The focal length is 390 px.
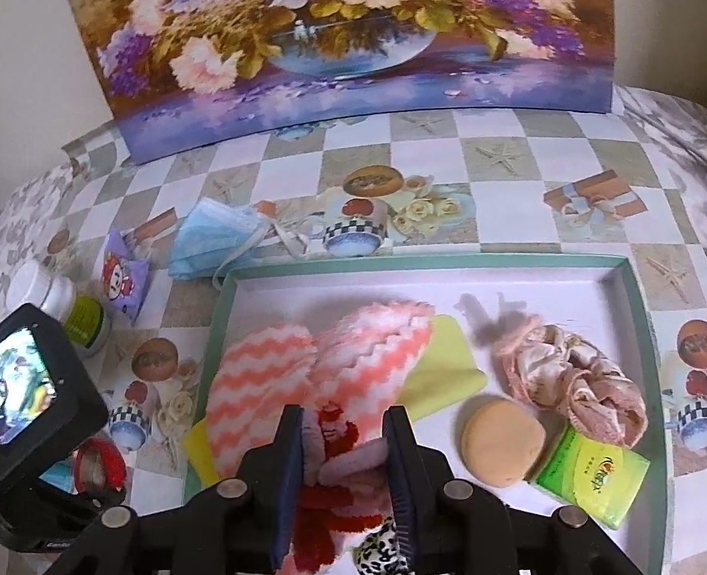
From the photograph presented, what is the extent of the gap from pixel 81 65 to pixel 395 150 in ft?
1.634

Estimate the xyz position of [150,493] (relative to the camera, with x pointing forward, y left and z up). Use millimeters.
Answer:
(230, 152, -152)

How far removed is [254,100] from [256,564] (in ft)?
1.373

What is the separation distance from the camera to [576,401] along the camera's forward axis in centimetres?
16.9

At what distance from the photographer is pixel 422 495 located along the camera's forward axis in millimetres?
77

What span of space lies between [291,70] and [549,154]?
266 millimetres

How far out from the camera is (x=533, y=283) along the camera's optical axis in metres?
0.251

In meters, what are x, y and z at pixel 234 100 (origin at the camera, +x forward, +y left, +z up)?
(0.378, 0.129, 0.209)

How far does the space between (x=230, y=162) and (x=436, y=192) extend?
22.5cm

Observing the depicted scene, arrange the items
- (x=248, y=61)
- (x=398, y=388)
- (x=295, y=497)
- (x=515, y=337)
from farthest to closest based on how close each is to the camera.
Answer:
(x=248, y=61), (x=515, y=337), (x=398, y=388), (x=295, y=497)

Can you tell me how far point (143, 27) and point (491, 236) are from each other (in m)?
0.421

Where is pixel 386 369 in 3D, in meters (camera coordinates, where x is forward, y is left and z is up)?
(0.182, -0.016, -0.039)

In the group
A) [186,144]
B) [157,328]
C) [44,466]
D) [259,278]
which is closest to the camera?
[44,466]

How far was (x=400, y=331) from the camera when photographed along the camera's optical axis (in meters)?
0.198

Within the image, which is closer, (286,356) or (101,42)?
(286,356)

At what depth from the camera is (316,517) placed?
0.102 meters

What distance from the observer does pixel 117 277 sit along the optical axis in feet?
0.979

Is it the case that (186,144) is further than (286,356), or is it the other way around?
(186,144)

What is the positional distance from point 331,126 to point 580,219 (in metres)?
0.260

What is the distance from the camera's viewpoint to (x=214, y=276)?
296mm

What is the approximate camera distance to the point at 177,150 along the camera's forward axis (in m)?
0.424

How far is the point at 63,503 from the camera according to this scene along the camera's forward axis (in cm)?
14.0

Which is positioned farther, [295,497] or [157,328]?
[157,328]
